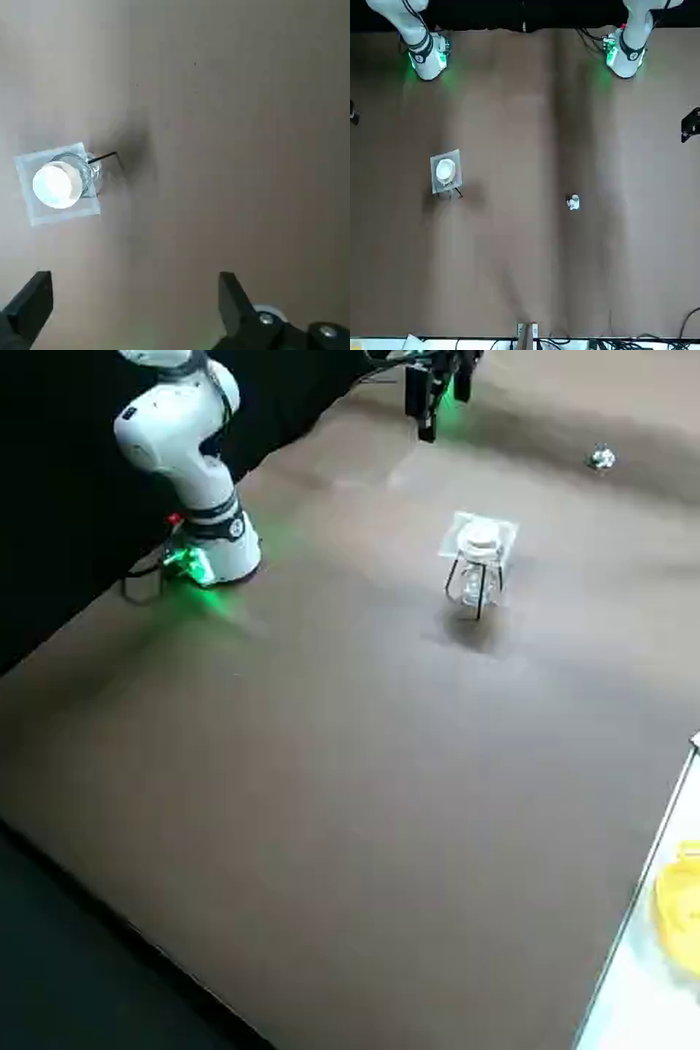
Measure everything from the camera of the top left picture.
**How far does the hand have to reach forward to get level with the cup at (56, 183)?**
Around 0.329 m.

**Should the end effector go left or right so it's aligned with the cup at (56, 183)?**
Left.

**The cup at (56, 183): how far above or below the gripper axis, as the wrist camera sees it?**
Up by 0.004 m.

